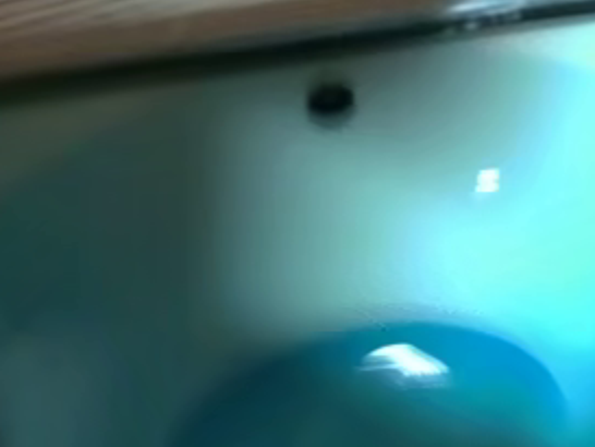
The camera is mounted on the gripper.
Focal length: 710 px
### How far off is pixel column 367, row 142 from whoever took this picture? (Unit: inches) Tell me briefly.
Roughly 2.1 in.

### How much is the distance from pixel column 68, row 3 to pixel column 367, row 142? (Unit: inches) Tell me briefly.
Approximately 4.2 in.

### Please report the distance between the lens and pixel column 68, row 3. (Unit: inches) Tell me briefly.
5.5 in, roughly.

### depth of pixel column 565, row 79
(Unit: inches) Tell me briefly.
About 2.0 in from the camera.

